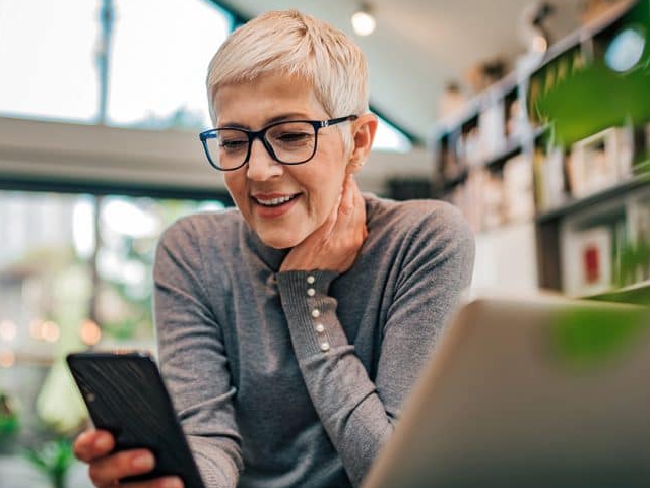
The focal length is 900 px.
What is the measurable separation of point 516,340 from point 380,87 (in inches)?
217

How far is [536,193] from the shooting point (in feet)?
15.4

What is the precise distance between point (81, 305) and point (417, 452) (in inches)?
192

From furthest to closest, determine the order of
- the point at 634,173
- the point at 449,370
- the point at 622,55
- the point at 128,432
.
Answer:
the point at 128,432 → the point at 449,370 → the point at 634,173 → the point at 622,55

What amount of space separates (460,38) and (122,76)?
6.75ft

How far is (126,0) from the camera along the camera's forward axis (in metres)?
5.61

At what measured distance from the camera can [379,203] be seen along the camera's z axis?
1.40 meters

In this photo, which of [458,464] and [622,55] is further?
[458,464]

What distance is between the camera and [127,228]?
5.37 metres

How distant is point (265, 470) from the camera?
4.25 feet

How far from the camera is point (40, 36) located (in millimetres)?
5392

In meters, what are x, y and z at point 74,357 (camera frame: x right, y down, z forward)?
(-0.21, 0.09, 0.74)

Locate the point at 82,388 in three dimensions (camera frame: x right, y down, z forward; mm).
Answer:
(-210, 125, 771)

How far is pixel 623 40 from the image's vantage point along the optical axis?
0.29m

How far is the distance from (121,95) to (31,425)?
2.03 m

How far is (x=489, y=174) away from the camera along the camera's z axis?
517 centimetres

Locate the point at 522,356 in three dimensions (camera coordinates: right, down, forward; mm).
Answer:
(111, 63, 514)

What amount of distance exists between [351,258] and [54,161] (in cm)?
415

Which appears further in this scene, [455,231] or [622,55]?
[455,231]

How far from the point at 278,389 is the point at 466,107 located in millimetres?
4234

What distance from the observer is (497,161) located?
5.05m

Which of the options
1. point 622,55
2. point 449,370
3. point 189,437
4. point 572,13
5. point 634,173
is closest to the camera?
point 622,55

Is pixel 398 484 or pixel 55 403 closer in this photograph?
pixel 398 484
